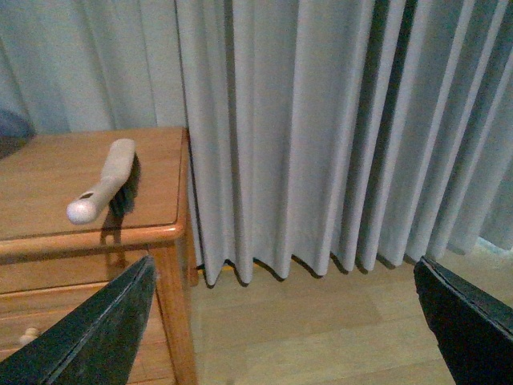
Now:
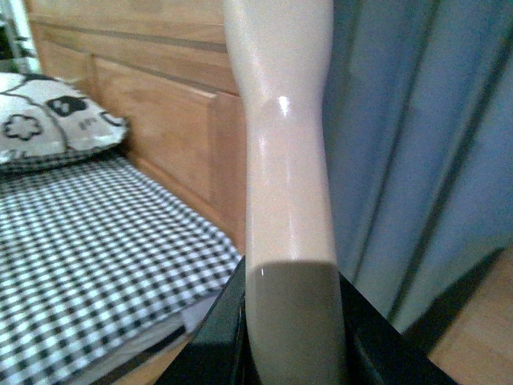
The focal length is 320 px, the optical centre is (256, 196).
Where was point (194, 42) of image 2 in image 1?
out of view
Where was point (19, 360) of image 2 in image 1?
out of view
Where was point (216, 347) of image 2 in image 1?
on the gripper
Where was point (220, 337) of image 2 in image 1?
on the gripper
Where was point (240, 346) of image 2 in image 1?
on the gripper
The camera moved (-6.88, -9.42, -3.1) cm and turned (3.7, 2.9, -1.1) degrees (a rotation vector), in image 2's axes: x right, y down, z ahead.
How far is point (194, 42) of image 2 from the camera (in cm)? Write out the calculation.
Same point in image 1: out of view, so can't triangulate
Estimated depth ≈ 54.6 cm
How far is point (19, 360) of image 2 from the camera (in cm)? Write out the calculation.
Same point in image 1: out of view, so can't triangulate
Estimated depth ≈ 36.9 cm
